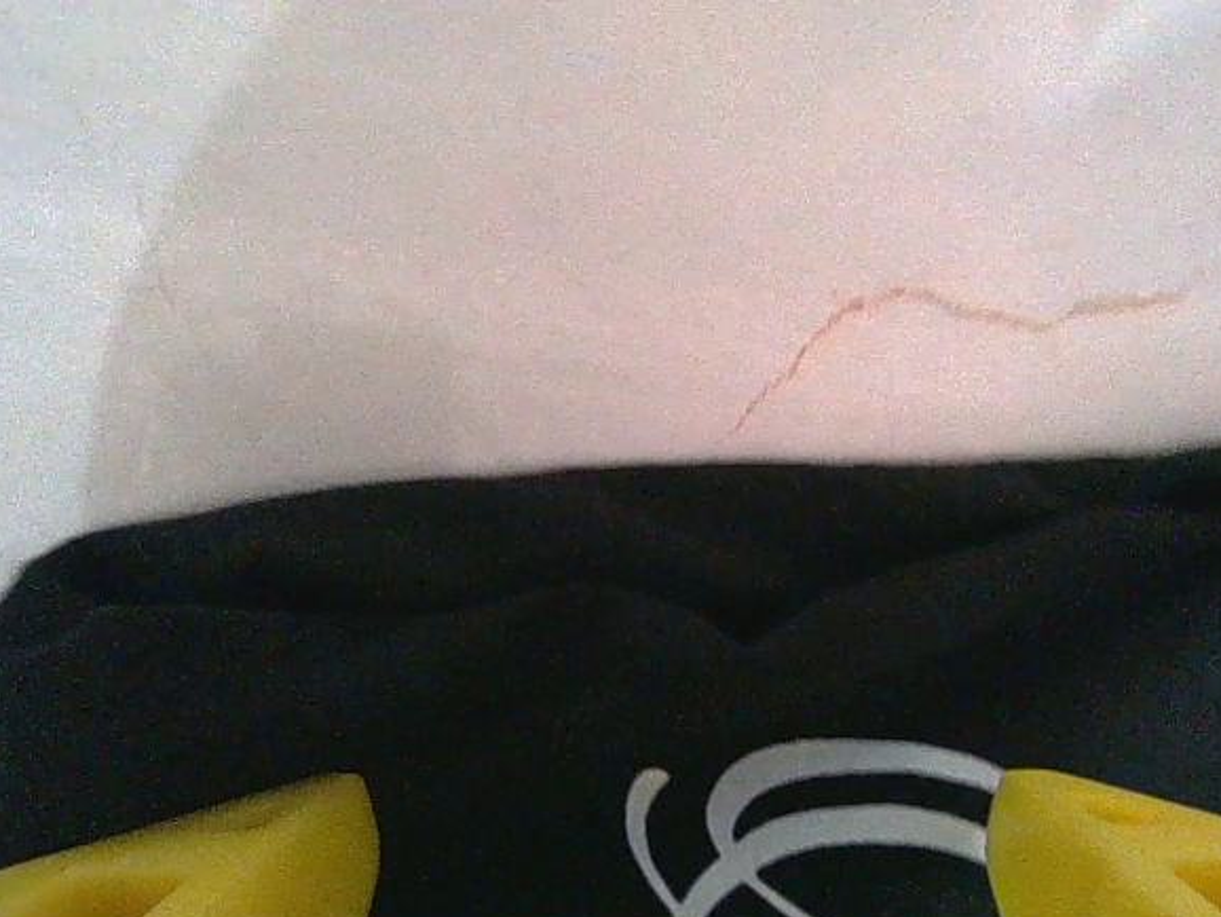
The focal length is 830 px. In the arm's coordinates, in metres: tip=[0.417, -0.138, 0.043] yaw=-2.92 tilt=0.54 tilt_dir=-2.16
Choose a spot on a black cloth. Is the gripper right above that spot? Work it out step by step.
Black cloth: at (501, 649)
Spot straight below the gripper: (638, 770)
Gap right in the image ≈ -0.017 m
Gap up in the image ≈ 0.017 m
Image right, in the arm's axes = (cos(yaw), sin(yaw)) = (cos(-2.92), sin(-2.92)) = (-0.976, -0.220)
Image up, in the arm's axes = (-sin(yaw), cos(yaw)) = (0.220, -0.976)
Move = gap right × image right + gap up × image up = -0.017 × (-0.976, -0.220) + 0.017 × (0.220, -0.976) = (0.020, -0.013) m
Target = tip + move = (0.417, -0.138) + (0.020, -0.013) = (0.437, -0.151) m
Length of the move = √(0.020² + (-0.013)²) = 0.024 m
Lined up (within 0.02 m)? 0.024 ≥ 0.02, so no
